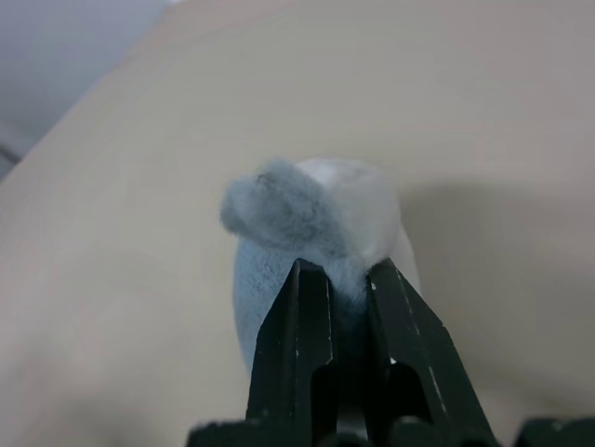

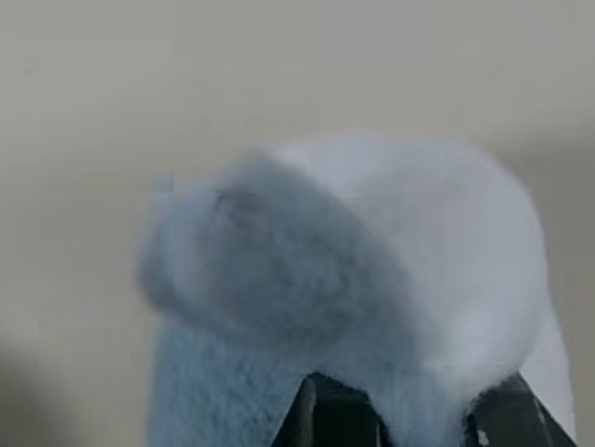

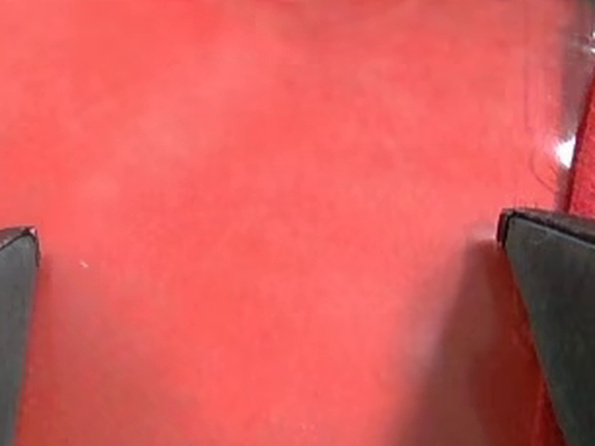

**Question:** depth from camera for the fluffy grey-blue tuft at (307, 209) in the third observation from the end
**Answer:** 0.075m

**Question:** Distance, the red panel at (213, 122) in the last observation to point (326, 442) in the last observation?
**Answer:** 0.051m

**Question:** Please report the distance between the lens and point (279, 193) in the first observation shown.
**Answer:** 0.074m

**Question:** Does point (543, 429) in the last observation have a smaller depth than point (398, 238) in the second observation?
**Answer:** No

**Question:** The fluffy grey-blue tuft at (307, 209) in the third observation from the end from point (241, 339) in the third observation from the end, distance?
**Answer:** 0.053m

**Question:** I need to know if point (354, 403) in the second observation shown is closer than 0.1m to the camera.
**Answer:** Yes

